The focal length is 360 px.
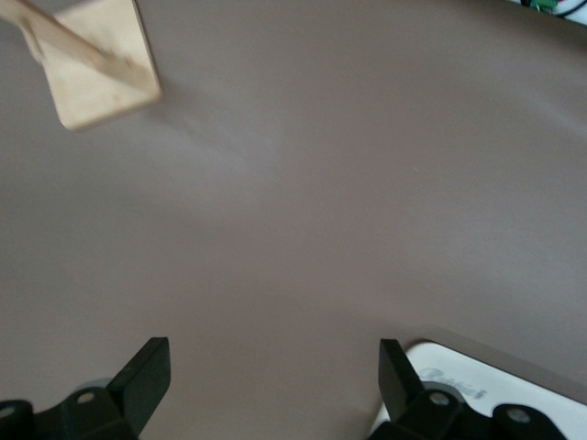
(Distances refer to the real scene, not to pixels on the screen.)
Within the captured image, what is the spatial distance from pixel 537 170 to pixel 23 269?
0.760 meters

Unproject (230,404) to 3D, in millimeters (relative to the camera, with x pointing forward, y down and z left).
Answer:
(516, 264, 96)

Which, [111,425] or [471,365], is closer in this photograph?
[111,425]

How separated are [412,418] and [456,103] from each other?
1.523 feet

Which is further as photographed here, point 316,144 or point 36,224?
point 36,224

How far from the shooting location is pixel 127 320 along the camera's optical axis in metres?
0.533

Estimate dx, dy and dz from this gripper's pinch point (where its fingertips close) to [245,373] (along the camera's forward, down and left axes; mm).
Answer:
(348, 155, 64)

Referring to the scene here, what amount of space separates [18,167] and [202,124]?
11.96 inches

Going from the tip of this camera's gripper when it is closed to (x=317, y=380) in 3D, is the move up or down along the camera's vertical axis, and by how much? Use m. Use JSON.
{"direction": "down", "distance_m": 0.160}

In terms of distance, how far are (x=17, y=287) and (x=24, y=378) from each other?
144 mm

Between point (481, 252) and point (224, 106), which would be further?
point (224, 106)

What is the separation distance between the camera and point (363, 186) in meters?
0.485

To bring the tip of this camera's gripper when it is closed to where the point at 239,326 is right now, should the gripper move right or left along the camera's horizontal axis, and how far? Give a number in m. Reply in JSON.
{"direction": "left", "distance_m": 0.071}

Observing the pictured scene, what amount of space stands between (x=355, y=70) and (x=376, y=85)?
0.036 m

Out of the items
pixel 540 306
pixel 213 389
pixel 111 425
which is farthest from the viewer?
pixel 213 389

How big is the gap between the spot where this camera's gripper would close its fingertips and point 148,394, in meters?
0.056

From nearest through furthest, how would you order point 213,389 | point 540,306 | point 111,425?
point 111,425, point 540,306, point 213,389

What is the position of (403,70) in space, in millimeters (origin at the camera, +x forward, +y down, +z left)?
(474, -206, -143)

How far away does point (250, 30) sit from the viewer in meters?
0.498

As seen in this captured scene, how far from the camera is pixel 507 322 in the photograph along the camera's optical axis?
1.534 ft

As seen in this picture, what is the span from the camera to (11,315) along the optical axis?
1.824 feet

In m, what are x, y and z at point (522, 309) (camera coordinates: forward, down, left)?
(0.465, 0.113, -0.298)

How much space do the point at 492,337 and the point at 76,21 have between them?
0.742m

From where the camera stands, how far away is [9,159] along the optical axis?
0.549 meters

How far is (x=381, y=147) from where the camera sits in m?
0.481

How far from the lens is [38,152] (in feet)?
1.782

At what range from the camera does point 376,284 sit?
48.7 cm
